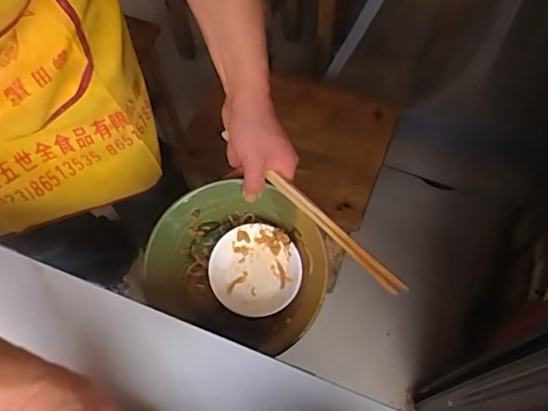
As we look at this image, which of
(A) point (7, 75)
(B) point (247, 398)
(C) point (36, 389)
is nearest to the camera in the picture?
(C) point (36, 389)

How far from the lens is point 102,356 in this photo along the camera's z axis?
462 mm

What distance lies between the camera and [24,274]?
0.504 m

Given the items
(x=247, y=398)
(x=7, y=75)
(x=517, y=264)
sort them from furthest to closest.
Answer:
(x=517, y=264) > (x=7, y=75) > (x=247, y=398)

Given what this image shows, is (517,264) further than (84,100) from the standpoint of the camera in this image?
Yes

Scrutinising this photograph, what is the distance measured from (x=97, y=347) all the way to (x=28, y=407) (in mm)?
105

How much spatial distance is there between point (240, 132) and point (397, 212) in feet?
2.550

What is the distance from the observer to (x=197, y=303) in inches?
22.31

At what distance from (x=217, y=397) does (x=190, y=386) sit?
26mm

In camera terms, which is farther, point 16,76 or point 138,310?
point 16,76

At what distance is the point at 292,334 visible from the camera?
1.748ft

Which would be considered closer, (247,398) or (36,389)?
(36,389)

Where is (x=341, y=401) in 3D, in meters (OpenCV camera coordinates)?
(0.059, 0.170, 0.446)

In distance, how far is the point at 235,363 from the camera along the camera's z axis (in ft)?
1.522

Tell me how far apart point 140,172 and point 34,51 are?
22.1 centimetres

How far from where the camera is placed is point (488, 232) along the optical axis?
109.8 centimetres

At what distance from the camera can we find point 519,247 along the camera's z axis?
102.6 cm

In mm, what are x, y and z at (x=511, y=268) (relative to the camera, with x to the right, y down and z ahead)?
(477, 126, 1030)

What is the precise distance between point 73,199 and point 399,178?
825 millimetres

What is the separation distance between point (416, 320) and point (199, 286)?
0.664 metres

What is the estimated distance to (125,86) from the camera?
0.623 meters

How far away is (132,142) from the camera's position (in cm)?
67.2

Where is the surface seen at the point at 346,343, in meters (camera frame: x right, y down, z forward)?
(0.156, 0.295, 1.100)
